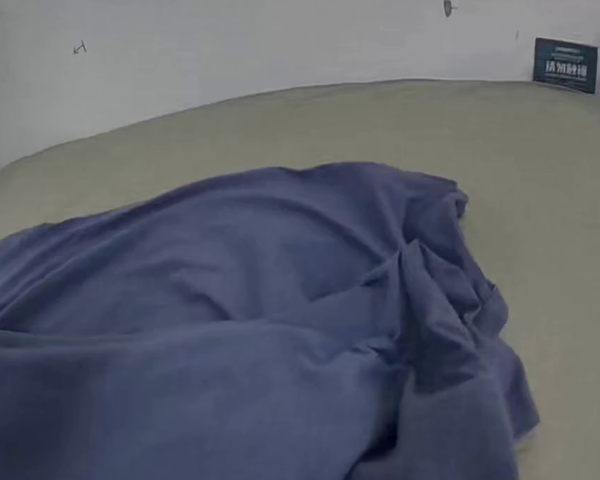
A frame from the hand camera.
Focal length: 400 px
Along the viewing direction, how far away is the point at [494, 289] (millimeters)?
It's 226 millimeters away.
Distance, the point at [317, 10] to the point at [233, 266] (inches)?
I get 33.2 inches.
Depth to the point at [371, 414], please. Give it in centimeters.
17.2 centimeters or so.
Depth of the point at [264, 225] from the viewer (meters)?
Its depth is about 0.326 meters.
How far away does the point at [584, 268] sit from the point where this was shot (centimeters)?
It's roughly 25.1 centimeters from the lens.
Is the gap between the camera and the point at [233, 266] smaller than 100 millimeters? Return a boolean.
false
